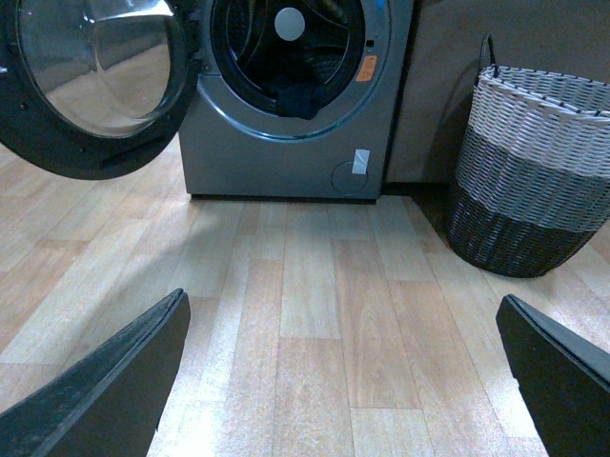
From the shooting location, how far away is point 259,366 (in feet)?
2.371

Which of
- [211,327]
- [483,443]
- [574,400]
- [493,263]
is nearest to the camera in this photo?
[574,400]

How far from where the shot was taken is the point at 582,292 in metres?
0.950

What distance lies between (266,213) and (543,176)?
0.727m

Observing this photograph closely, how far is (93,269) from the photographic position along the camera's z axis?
921 mm

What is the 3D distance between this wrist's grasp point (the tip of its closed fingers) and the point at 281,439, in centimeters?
59.3

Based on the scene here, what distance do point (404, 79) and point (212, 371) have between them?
33.70 inches

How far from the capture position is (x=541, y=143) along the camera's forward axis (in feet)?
2.559

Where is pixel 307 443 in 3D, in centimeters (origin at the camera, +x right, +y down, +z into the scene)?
(0.4, 33.4, 60.2)

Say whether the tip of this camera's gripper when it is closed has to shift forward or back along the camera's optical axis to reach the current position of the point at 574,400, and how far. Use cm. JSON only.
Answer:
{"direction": "back", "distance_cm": 2.5}

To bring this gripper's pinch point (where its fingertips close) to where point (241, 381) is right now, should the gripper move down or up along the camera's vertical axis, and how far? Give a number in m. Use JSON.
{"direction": "down", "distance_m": 0.251}

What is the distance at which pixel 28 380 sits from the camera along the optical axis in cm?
66.9

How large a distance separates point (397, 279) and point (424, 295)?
7.7cm

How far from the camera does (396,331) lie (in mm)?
814

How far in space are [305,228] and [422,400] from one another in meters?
0.575

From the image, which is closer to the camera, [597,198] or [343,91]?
[597,198]

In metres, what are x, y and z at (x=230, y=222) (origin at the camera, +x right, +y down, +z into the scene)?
(-0.218, -0.034, 1.115)

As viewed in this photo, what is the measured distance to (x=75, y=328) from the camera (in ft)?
2.530

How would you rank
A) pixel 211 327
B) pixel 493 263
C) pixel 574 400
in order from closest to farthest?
pixel 574 400 → pixel 211 327 → pixel 493 263

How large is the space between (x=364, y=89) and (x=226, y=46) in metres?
0.374

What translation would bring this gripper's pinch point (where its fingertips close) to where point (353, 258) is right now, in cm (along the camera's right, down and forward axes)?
(11.8, 4.7, 91.1)

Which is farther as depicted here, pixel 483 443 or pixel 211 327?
pixel 211 327

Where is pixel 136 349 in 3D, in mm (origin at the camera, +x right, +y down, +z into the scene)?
(-34, 24, 77)

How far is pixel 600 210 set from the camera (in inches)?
33.06

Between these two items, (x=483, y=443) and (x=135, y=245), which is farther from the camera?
(x=135, y=245)

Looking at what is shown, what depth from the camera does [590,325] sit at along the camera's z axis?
0.864 metres

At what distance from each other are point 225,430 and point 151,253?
52.7 centimetres
